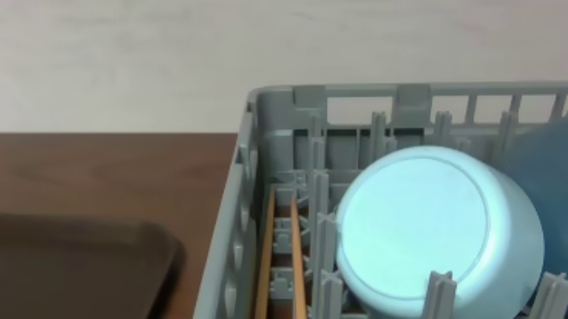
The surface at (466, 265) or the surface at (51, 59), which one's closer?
the surface at (466, 265)
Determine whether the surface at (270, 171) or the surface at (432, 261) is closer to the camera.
the surface at (432, 261)
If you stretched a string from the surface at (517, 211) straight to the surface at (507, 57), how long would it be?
35.4 centimeters
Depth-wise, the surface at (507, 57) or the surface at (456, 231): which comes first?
the surface at (456, 231)
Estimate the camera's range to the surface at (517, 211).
26.1 centimeters
